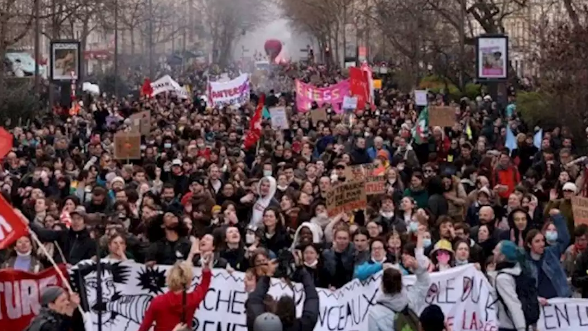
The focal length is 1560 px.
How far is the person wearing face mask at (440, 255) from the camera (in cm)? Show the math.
Edges: (441, 238), (441, 270)
Real span ≈ 23.9 cm
Apparent span = 270 - 238 = 32 px
Depth = focal length × real span / apparent span = 1560 × 23.9 / 32 = 1165.1 cm
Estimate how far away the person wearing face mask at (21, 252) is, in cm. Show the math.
Edges: (1, 266), (41, 266)
Real span ≈ 30.9 cm
Apparent span = 41 - 1 = 40 px
Depth = focal length × real span / apparent span = 1560 × 30.9 / 40 = 1205.1 cm
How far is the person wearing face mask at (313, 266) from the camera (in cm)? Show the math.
Edges: (316, 245), (316, 286)
Real span ≈ 30.3 cm
Apparent span = 286 - 245 = 41 px
Depth = focal length × real span / apparent span = 1560 × 30.3 / 41 = 1152.9 cm
